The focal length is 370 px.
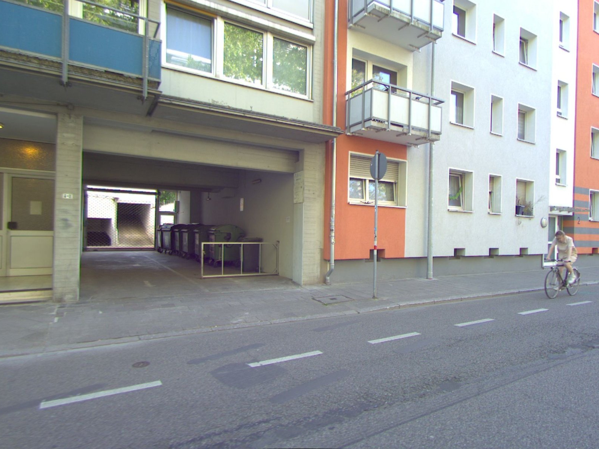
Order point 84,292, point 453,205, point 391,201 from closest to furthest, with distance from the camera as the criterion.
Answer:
point 84,292, point 391,201, point 453,205

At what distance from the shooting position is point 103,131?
25.1ft

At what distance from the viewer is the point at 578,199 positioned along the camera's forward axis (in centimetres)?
1625

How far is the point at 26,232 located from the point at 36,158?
1.66 m

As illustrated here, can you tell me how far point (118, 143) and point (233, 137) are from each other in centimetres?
240

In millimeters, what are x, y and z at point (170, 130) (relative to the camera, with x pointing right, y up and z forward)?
(-2834, 1994, 8190)

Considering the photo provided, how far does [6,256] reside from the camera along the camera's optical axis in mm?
8427

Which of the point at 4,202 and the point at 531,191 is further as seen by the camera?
the point at 531,191

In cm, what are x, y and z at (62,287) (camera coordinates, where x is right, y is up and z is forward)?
(-439, -113, 688)

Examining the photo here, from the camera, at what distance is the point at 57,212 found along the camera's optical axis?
682 centimetres

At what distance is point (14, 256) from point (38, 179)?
1.77 m

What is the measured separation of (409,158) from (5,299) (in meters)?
10.1

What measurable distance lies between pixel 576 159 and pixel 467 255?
26.9 feet

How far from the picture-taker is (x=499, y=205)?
13329mm

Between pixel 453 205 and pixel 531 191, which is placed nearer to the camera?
pixel 453 205

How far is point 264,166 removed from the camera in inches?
372

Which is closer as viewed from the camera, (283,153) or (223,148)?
(223,148)

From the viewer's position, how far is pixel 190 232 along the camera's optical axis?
15.4 metres

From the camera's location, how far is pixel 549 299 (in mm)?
8408

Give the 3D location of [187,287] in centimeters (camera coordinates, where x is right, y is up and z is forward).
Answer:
(-251, -136, 828)

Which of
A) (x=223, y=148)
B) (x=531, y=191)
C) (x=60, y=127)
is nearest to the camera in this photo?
(x=60, y=127)

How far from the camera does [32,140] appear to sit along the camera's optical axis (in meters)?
8.70

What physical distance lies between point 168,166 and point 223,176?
1937mm
